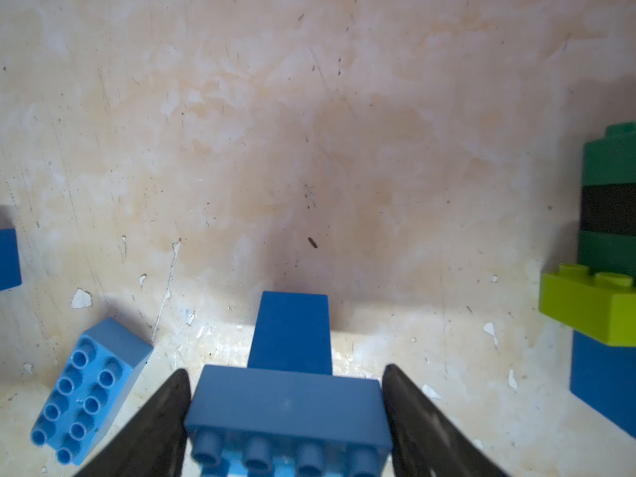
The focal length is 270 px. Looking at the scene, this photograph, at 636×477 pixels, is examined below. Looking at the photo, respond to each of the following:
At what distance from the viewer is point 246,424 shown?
7.0 cm

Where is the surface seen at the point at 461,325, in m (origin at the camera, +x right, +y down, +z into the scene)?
(0.072, 0.041, 0.149)

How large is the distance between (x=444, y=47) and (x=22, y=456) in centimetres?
32.5

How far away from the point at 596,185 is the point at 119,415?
0.891 feet

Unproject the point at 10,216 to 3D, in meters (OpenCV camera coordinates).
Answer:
(-0.178, -0.012, 0.132)

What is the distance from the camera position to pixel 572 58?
0.451ft

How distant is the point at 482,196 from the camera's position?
142 mm

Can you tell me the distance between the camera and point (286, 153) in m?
0.14

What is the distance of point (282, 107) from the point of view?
0.13m

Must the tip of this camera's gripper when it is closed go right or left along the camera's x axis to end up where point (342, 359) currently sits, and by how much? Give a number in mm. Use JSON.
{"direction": "right", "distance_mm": 24}

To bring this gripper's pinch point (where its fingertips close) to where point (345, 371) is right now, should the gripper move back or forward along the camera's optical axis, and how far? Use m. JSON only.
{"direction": "forward", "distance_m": 0.053}

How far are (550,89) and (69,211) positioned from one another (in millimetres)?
254

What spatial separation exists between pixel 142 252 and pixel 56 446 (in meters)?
0.10

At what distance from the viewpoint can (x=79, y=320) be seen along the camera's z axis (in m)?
0.14

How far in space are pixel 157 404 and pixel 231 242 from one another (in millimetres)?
80

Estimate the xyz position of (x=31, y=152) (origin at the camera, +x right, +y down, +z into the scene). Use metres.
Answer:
(-0.162, -0.045, 0.129)

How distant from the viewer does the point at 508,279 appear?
147 mm

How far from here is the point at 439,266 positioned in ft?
0.48

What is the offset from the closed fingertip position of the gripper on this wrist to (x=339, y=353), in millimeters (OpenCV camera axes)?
(22, 10, 52)

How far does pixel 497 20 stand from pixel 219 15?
13.4 centimetres

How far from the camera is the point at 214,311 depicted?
14.3 centimetres

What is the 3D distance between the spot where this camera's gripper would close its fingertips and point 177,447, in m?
0.04

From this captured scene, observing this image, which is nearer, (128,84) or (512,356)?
(128,84)
